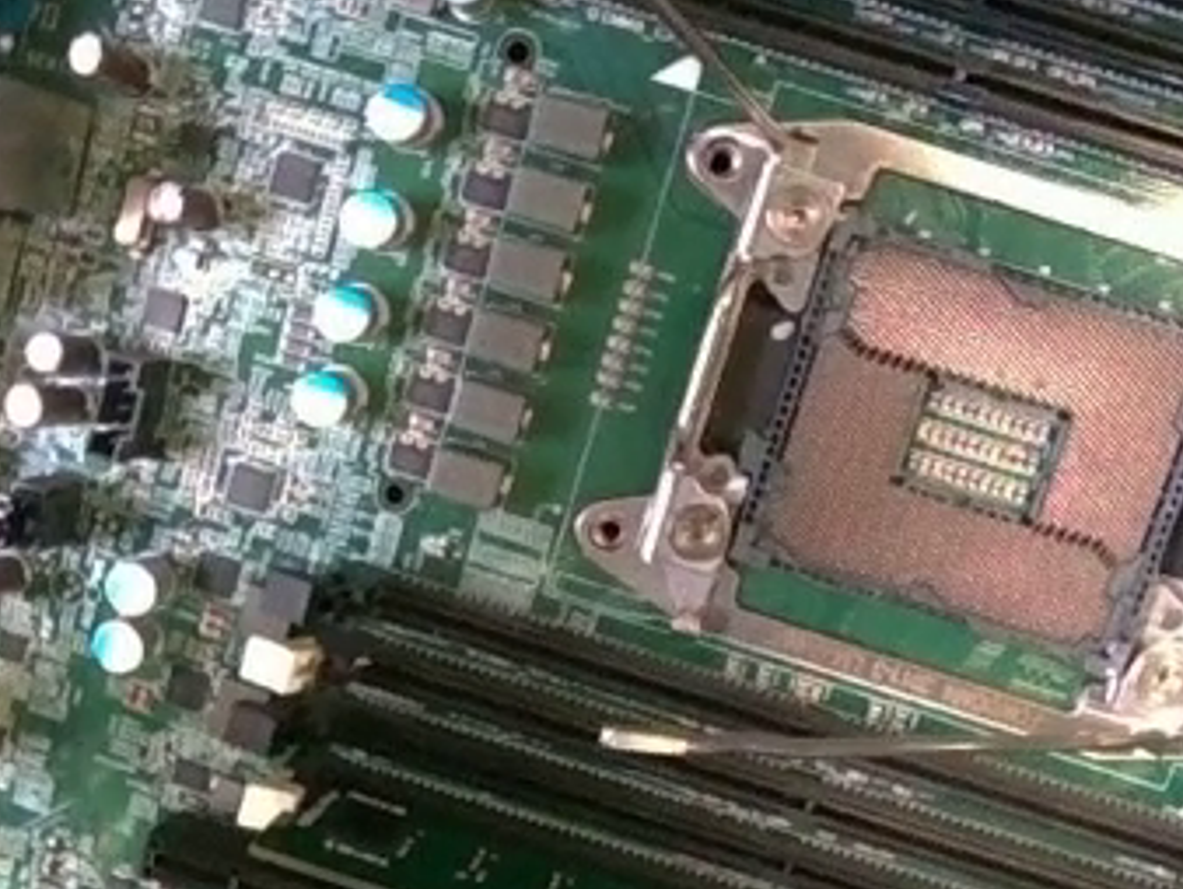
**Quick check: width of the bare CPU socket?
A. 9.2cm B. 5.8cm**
B. 5.8cm

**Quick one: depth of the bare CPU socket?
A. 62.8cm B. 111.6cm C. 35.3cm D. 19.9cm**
D. 19.9cm

